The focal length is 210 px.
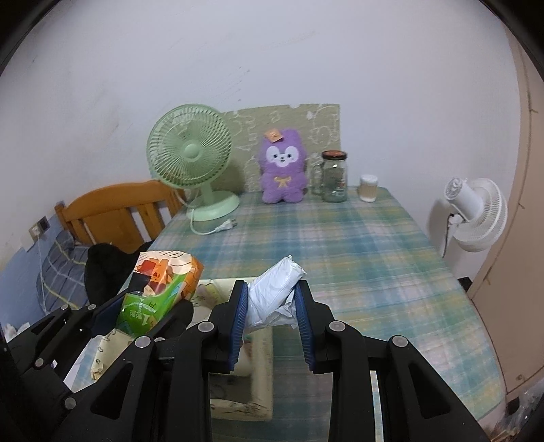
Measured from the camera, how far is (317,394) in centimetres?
19.5

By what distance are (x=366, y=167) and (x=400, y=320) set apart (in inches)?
21.04

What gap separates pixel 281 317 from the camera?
0.382 feet

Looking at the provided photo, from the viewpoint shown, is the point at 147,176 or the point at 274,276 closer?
the point at 274,276

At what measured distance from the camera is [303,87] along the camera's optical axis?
50.6 centimetres

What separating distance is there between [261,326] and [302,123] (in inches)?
24.09

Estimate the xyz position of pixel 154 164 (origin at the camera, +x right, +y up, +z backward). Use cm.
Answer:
(-27.9, 16.6, -42.8)

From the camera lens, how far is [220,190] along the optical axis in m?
0.716

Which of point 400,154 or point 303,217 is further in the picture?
point 400,154

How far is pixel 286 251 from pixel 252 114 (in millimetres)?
432

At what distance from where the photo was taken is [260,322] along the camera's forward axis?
0.112 metres

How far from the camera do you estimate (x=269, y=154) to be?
569 millimetres

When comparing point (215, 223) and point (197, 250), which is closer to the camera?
point (197, 250)

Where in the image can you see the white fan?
[476,214]

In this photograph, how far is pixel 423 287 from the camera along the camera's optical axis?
0.294 metres

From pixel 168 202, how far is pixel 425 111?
996 mm

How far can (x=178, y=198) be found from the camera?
0.696m

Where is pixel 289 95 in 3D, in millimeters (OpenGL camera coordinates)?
(57, 413, -525)
